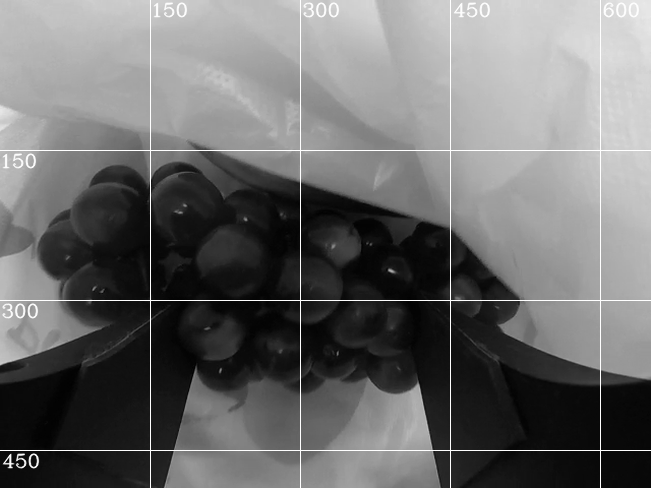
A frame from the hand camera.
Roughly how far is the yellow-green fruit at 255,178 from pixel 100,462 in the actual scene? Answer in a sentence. That's roughly 8.8 cm.
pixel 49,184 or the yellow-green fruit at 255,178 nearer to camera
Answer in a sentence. The yellow-green fruit at 255,178 is closer to the camera.
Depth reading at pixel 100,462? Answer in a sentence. It's about 8.0 cm away.
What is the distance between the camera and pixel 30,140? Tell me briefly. Depth: 15.1 cm.
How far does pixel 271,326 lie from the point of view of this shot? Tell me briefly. Close to 12.1 cm.
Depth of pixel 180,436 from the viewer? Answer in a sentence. That's 16.8 cm.
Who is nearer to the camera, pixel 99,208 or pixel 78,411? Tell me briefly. Going with pixel 78,411.
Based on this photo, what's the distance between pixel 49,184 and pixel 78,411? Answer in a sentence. I'd say 11.5 cm.
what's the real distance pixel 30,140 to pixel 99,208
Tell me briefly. Straight line: 7.1 cm.
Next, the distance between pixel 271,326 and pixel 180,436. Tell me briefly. Somewhere around 8.6 cm.
